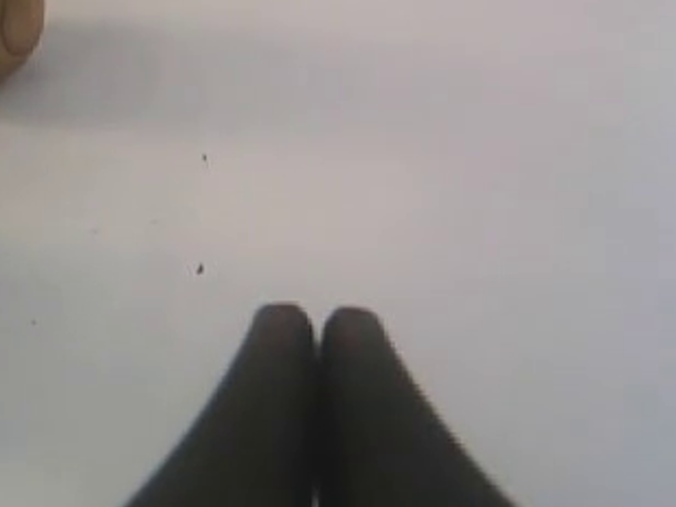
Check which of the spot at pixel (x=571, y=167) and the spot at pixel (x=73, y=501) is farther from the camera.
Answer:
the spot at pixel (x=571, y=167)
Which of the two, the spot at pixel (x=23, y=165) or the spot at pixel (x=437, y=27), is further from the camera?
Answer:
the spot at pixel (x=437, y=27)
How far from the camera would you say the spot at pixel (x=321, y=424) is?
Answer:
10 cm
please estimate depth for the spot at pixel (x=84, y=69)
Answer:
44 cm
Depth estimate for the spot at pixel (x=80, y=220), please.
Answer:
37 cm
